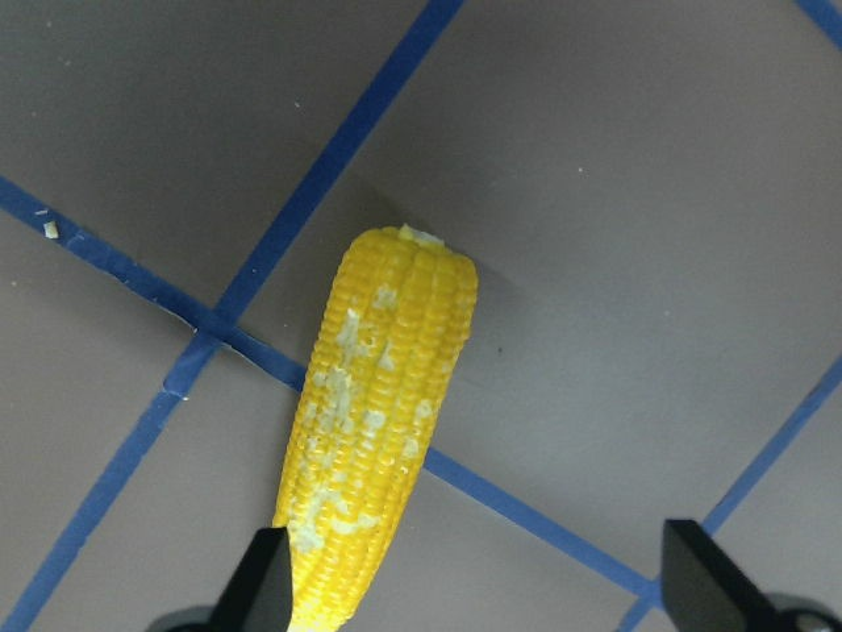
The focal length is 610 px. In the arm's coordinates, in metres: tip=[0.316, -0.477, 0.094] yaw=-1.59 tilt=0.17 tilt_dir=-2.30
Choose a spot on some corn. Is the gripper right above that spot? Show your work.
Corn: pixel (396, 325)
Spot straight below the gripper: (439, 444)
Gap right in the picture ~ -0.015 m
Gap up in the picture ~ 0.047 m
Picture right, in the arm's axes = (cos(yaw), sin(yaw)) = (cos(-1.59), sin(-1.59)) = (-0.019, -1.000)
Picture up, in the arm's axes = (-sin(yaw), cos(yaw)) = (1.000, -0.019)
Move = gap right * picture right + gap up * picture up = -0.015 * (-0.019, -1.000) + 0.047 * (1.000, -0.019) = (0.047, 0.014) m
New position = tip + move = (0.316, -0.477) + (0.047, 0.014) = (0.363, -0.463) m
Distance to move = sqrt(0.047**2 + 0.014**2) = 0.049 m
Lined up (within 0.02 m)? 0.049 >= 0.02, so no
